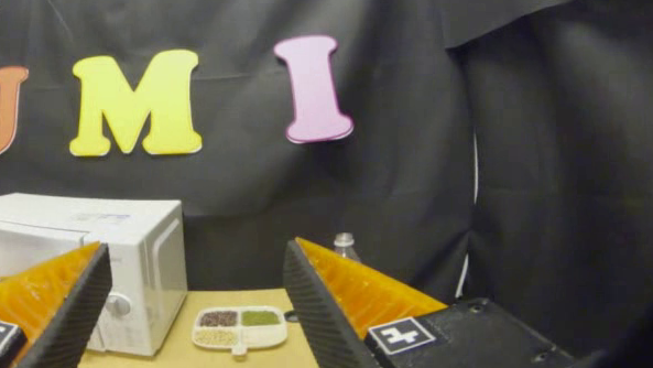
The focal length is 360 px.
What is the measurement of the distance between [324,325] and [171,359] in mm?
493

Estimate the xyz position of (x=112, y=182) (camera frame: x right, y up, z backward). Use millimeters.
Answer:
(-515, -14, -749)

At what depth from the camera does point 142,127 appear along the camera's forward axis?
2.475ft

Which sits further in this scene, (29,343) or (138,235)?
(138,235)

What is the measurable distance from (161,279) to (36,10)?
0.876 m

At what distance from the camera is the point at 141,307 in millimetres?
424

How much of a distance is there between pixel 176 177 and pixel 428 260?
72.9 centimetres

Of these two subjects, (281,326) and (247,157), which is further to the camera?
(247,157)

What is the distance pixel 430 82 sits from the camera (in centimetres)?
88.5

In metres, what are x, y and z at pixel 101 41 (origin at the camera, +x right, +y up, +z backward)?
(-0.558, 0.406, -0.686)

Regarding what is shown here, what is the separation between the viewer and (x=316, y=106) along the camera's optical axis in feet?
2.753

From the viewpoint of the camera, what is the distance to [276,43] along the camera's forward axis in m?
0.807

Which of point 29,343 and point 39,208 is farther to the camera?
point 39,208

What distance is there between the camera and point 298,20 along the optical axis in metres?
0.814

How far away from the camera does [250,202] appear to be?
83.1 cm

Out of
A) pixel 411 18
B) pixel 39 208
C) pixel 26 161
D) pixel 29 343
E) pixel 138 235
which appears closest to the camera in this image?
pixel 29 343

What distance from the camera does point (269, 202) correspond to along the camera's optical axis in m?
0.844

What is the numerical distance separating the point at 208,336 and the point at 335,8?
89.0 centimetres

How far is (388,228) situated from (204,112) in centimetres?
58.1

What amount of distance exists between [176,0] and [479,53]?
0.822 meters

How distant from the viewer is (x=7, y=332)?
57mm

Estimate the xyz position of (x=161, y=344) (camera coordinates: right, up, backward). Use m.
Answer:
(-0.232, -0.320, -0.489)

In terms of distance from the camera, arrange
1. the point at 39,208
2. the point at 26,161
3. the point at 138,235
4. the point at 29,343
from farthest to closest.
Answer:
the point at 26,161
the point at 39,208
the point at 138,235
the point at 29,343
